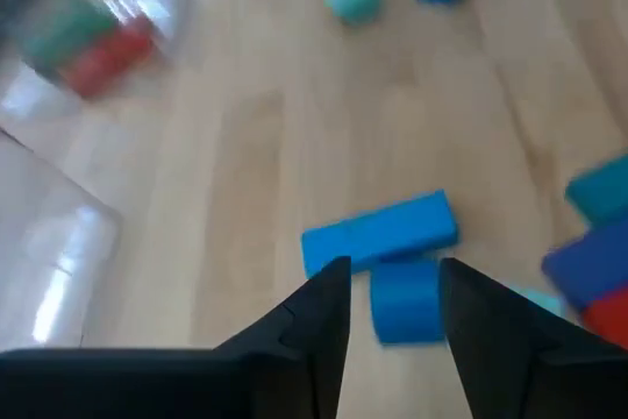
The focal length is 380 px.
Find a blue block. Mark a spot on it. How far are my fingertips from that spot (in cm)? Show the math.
Where the fingertips would meet: at (398, 279), depth ~ 11.0 cm
Blue block: at (411, 227), depth ~ 17.5 cm
Ahead = object depth - fingertip depth = 17.5 - 11.0 = 6.5 cm
Right of the fingertips ~ 1.2 cm
Down from the fingertips ~ -1.3 cm
Straight-line distance = sqrt(ahead**2 + right**2 + down**2) = sqrt(6.5**2 + 1.2**2 + (-1.3)**2) = 6.7 cm
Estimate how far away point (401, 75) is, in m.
0.242
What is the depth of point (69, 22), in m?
0.347
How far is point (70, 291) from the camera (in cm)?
22.8
